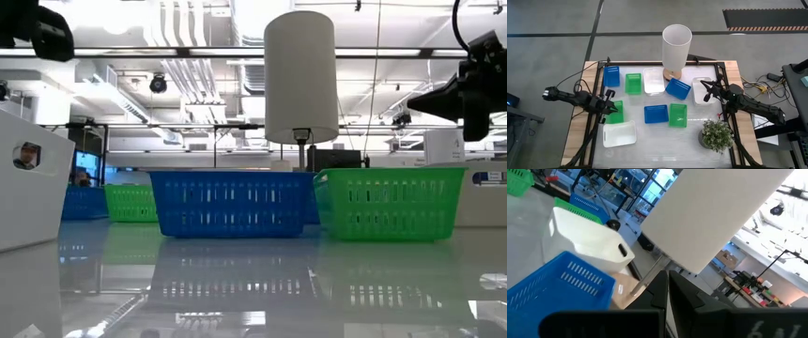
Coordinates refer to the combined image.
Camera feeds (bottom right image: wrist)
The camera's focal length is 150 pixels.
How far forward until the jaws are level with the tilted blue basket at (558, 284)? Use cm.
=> 14.4 centimeters
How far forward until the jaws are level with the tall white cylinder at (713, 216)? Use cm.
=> 14.9 centimeters
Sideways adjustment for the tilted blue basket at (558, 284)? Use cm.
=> left 18.8 centimeters
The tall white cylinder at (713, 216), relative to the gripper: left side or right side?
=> right
